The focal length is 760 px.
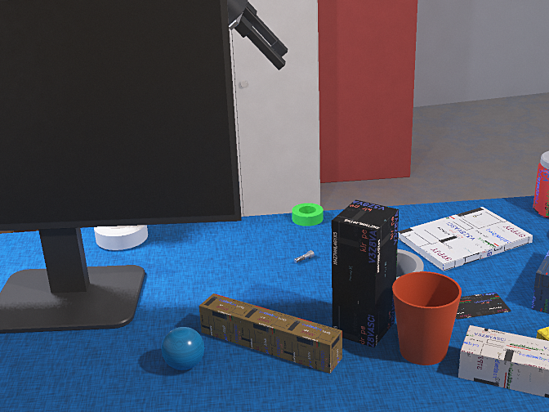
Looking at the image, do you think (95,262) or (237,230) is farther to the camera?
(237,230)

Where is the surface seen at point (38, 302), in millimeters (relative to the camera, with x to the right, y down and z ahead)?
(-360, 147, 1172)

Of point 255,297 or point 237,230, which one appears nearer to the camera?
point 255,297

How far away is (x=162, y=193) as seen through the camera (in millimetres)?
1110

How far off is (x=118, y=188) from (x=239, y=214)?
18.0cm

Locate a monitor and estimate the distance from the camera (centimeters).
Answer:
(78, 138), 107.1 centimeters

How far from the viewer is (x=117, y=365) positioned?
103.8 cm

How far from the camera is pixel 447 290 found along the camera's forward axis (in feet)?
3.349

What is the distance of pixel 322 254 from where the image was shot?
4.222 feet

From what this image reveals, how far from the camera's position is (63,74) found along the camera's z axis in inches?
40.58

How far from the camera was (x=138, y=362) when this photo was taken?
1.043 meters

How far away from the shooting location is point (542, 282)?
1.089 meters

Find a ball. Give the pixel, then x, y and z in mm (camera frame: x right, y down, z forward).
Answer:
[182,348], at (-119, 185, 992)

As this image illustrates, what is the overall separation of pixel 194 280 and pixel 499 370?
19.81 inches

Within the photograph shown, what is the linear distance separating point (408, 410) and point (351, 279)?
7.38 inches

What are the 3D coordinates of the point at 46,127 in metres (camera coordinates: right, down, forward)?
(-0.315, -0.108, 1.064)

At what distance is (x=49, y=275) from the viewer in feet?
3.870

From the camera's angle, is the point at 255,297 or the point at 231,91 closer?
the point at 231,91

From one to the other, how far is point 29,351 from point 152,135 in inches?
13.74
